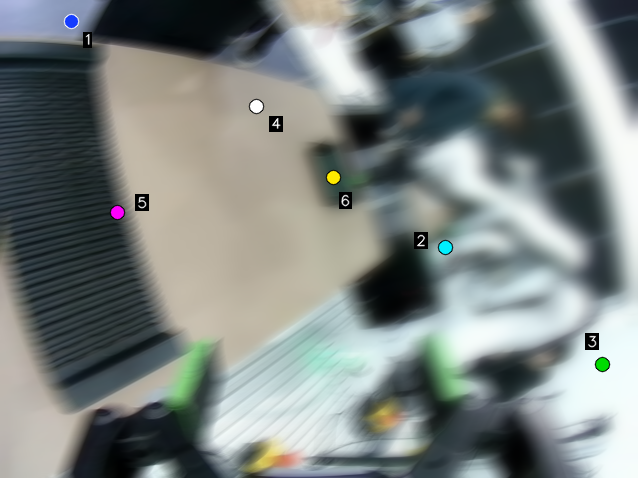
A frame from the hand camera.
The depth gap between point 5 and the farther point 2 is 159.3 cm.
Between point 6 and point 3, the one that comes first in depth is point 6.
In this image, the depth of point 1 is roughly 115.9 cm.
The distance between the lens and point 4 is 80.0 cm.
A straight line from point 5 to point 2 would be 188.7 cm long.
